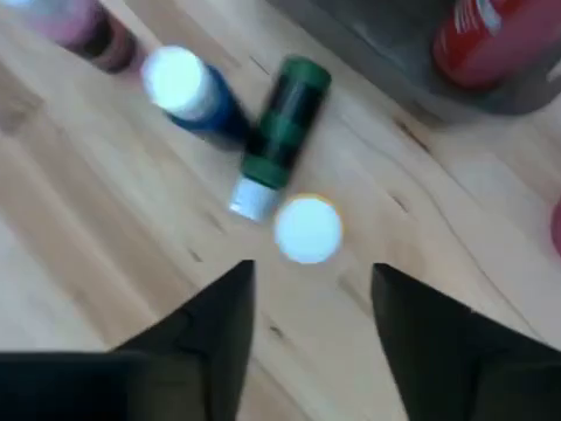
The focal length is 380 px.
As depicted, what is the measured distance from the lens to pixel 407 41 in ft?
0.806

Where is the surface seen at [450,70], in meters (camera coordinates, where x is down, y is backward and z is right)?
(-0.081, -0.220, 0.098)

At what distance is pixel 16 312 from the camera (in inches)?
11.05

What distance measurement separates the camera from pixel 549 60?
0.234 metres

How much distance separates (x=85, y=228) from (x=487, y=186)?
0.275 metres

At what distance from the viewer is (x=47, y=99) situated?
27.7 cm

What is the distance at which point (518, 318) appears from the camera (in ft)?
0.784

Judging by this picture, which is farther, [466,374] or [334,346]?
[334,346]

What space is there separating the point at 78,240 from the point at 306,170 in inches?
6.74

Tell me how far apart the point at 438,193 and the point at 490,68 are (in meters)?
0.080

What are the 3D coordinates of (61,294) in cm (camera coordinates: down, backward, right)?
(6.1, -27.6, -16.0)

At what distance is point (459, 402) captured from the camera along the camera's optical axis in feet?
0.208

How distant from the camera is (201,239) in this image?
26.3 centimetres

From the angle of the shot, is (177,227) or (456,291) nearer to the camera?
(456,291)

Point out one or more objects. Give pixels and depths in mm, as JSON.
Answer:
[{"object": "blue bottle", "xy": [192, 91], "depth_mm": 161}, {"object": "grey tray", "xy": [466, 88], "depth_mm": 233}]

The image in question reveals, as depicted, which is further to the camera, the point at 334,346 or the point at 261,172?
the point at 334,346

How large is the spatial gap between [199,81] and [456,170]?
171mm

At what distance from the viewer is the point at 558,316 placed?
0.236 metres
